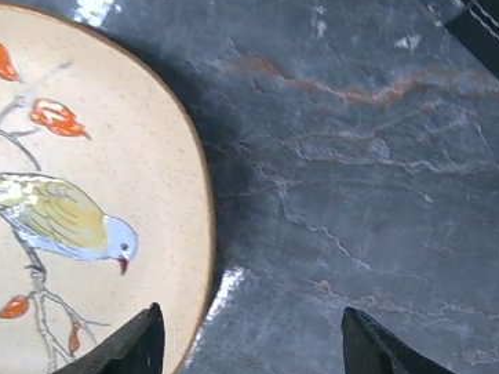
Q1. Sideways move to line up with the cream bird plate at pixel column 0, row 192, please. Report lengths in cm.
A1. Close to 12.2 cm to the left.

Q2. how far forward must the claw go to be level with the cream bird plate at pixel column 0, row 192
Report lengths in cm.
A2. 10.8 cm more.

